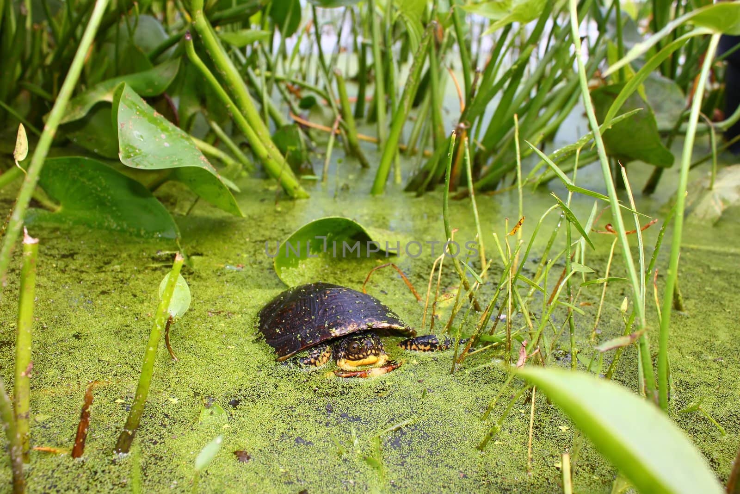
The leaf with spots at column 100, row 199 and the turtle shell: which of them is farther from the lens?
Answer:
The leaf with spots.
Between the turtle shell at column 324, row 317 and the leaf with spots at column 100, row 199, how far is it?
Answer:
About 33.2 cm.
